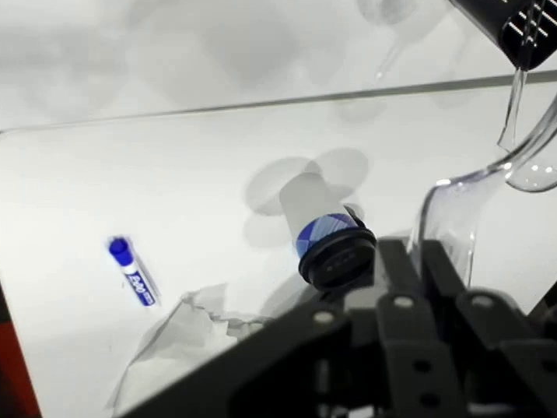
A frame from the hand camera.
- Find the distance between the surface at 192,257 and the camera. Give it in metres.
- 0.630 m.
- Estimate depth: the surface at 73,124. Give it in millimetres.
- About 449 mm.
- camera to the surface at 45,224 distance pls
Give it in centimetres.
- About 51.5 cm from the camera.
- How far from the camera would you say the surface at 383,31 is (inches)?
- Close to 19.2 in.
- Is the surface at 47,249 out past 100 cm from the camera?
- No.
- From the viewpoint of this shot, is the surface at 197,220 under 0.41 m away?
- No.
